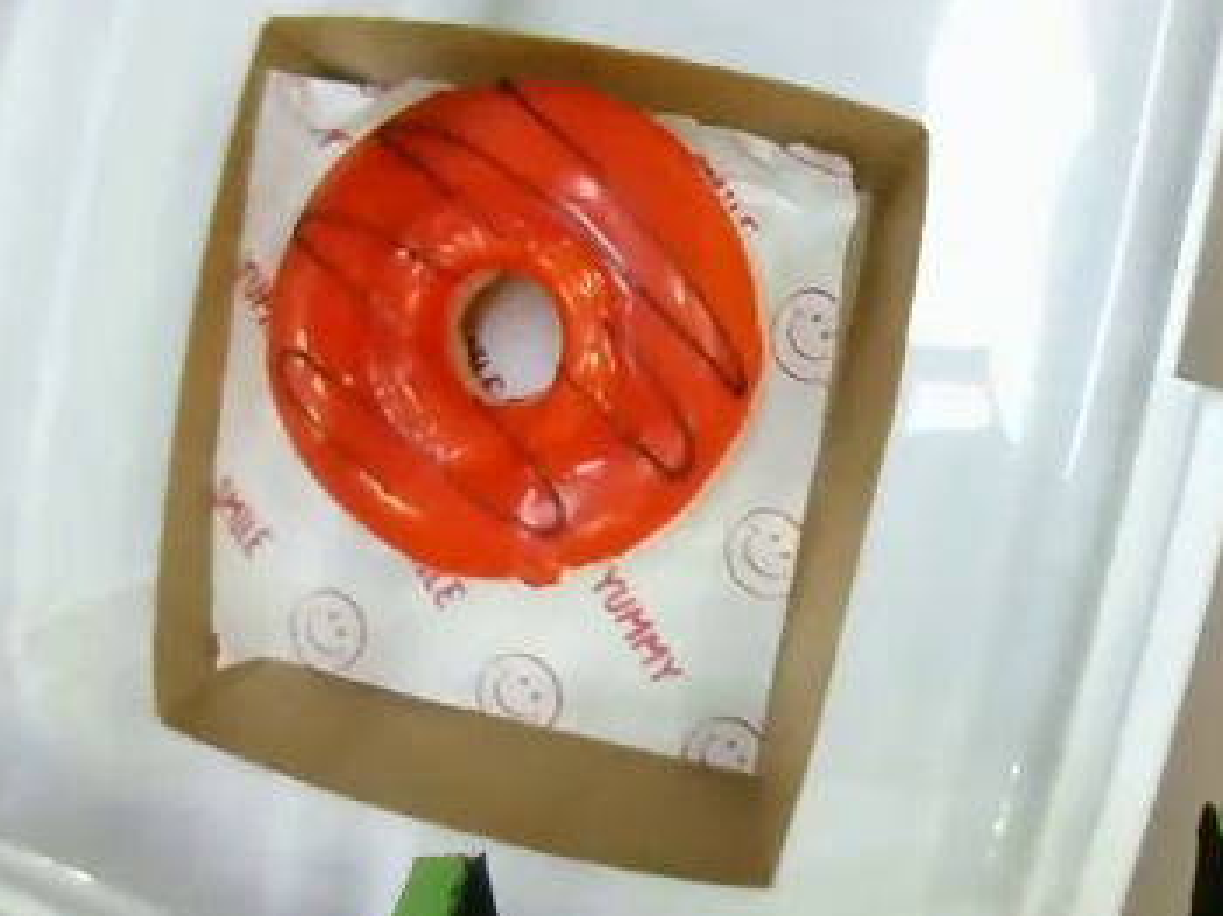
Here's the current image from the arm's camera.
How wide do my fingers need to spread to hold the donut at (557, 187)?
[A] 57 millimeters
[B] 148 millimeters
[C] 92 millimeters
[C] 92 millimeters

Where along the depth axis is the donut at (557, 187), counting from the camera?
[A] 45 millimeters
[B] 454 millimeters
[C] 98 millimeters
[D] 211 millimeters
[D] 211 millimeters

